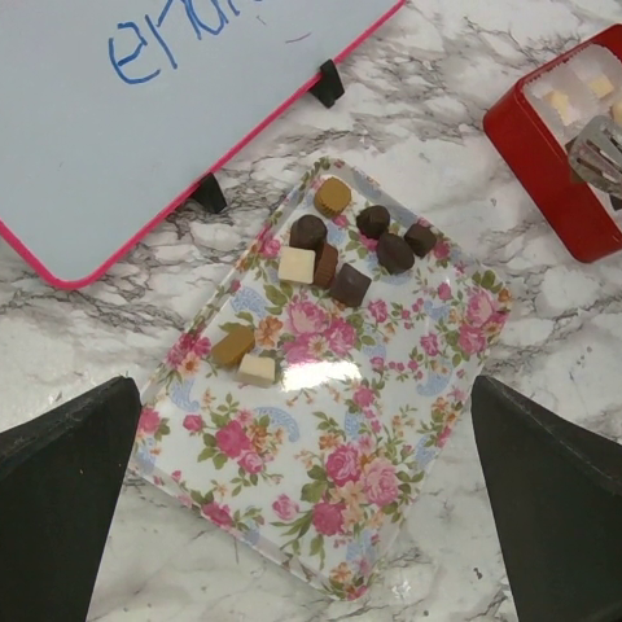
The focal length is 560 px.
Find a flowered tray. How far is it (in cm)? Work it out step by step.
Pixel: (296, 459)
Opposite edges: (228, 531), (391, 276)
Span in the image = √((391 − 228)² + (531 − 276)²) = 303 px
Actual span ≈ 23.6 cm
Depth = focal length × actual span ÷ span in the image = 560 × 23.6 ÷ 303 = 43.6 cm
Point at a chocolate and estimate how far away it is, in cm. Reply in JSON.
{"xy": [372, 220], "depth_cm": 46.7}
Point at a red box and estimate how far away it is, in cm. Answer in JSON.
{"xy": [517, 132], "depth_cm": 52.0}
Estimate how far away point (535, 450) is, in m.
0.104
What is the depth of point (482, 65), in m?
0.571
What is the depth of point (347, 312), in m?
0.457
